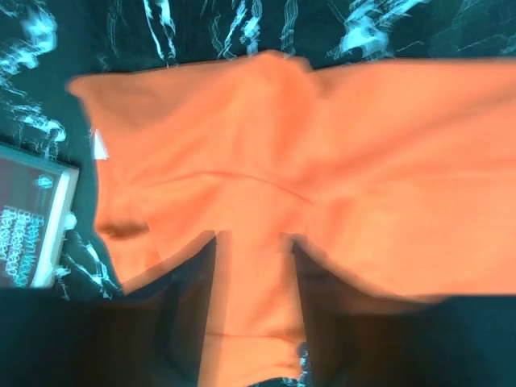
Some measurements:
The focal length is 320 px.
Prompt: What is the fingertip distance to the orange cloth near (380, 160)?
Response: 7.1 inches.

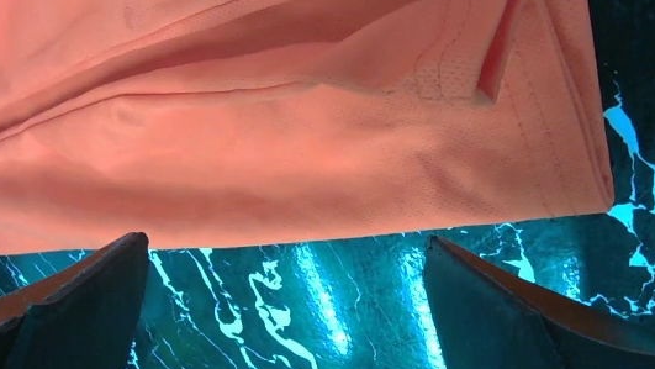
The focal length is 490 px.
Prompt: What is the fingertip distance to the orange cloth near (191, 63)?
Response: 3.0 inches.

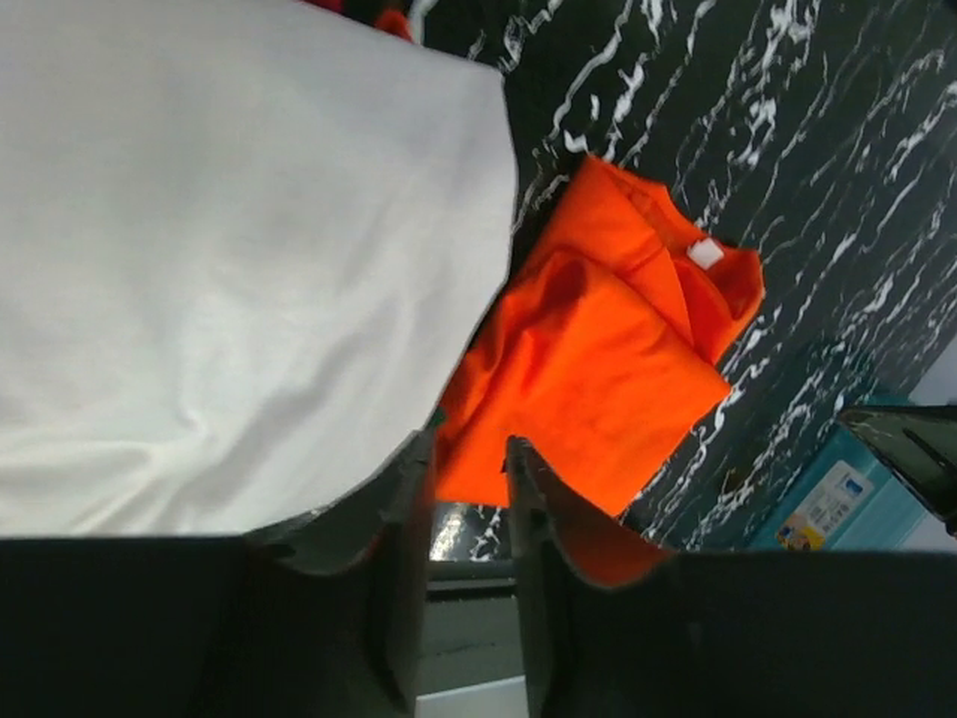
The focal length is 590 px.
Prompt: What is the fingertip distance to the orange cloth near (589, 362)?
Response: 8.8 inches.

